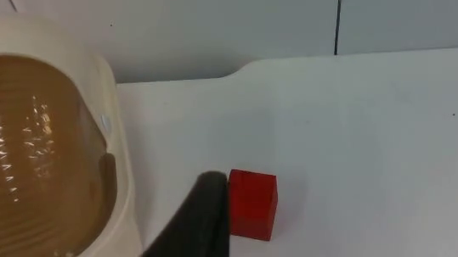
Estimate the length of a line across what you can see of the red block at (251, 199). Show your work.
True size ≈ 6.5 cm
Endpoints: (246, 235), (256, 173)
Size in pixels = √((256 − 246)² + (235 − 173)²) = 63 px
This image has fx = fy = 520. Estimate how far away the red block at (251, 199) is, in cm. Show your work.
Distance from the camera = focal length × true size ÷ size in pixels = 520 × 6.5 ÷ 63 = 53.7 cm
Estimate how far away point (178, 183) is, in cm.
59.6
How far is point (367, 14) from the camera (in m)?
0.672
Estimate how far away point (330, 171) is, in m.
0.594
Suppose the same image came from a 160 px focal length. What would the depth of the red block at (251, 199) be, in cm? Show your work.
Distance from the camera = focal length × true size ÷ size in pixels = 160 × 6.5 ÷ 63 = 16.5 cm
